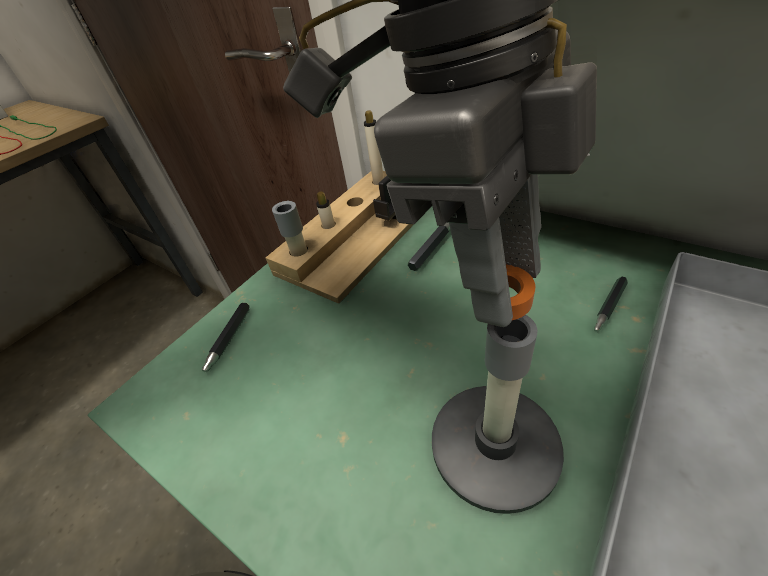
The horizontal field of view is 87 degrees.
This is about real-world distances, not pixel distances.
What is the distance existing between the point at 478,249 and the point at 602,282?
400 mm

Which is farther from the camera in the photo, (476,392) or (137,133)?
(137,133)

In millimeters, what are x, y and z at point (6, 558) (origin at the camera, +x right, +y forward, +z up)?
(-1054, 1133, -756)

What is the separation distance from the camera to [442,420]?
0.403 meters

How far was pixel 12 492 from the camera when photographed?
127.1cm

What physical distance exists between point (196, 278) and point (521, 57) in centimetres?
191.9

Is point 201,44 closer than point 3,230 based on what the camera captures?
Yes

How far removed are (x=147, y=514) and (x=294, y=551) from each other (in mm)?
1110

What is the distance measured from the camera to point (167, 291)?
1891 millimetres

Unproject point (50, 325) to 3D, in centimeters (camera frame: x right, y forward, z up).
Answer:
(-149.6, 182.0, -16.8)

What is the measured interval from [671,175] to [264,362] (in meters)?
0.567

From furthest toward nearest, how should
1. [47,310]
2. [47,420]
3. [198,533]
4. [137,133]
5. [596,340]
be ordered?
[47,310]
[47,420]
[137,133]
[198,533]
[596,340]

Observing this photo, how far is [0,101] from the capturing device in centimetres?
149.7

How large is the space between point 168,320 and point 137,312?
0.185 meters

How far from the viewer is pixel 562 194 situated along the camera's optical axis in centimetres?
61.7

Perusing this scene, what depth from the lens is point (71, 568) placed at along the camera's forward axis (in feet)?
3.590

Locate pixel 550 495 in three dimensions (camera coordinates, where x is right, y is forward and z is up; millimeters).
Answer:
(145, 354, -181)

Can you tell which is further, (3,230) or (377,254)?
(3,230)

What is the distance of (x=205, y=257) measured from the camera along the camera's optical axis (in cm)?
157.8

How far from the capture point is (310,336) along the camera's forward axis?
520 millimetres

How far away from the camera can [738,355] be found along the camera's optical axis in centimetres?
42.3

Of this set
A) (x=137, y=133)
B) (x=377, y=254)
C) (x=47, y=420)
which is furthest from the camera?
(x=47, y=420)

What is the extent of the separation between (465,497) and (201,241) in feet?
4.724
